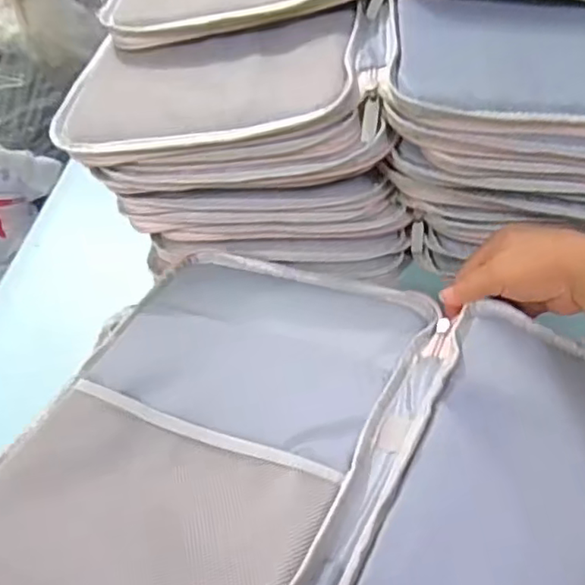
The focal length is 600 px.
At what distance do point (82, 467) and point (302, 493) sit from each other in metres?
0.145

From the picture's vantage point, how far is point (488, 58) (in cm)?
42.3

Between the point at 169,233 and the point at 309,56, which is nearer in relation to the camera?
the point at 309,56

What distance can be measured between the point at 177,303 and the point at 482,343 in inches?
9.16

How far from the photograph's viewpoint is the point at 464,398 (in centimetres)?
36.8

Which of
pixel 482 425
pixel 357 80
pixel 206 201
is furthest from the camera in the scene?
pixel 206 201

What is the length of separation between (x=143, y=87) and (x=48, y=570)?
353 mm

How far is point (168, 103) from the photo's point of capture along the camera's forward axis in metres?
0.486

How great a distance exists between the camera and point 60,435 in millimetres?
397

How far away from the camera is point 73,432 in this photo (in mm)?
397

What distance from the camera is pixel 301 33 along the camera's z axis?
498mm

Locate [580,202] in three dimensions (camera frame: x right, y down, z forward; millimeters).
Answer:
(214, -65, 437)

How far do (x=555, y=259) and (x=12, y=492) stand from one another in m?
0.360

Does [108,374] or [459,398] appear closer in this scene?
[459,398]

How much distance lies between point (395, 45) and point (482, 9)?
0.257ft

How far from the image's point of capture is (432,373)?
1.257ft

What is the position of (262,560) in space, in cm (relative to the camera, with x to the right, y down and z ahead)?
(-1.6, 14.3, 30.3)

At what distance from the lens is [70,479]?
0.373 m

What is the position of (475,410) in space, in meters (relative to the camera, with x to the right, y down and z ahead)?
(0.116, 0.075, 0.363)

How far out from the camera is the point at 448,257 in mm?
515

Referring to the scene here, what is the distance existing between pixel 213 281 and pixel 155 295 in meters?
0.048

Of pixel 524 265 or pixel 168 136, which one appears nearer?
pixel 524 265

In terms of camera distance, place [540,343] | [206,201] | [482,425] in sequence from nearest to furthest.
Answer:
[482,425] < [540,343] < [206,201]
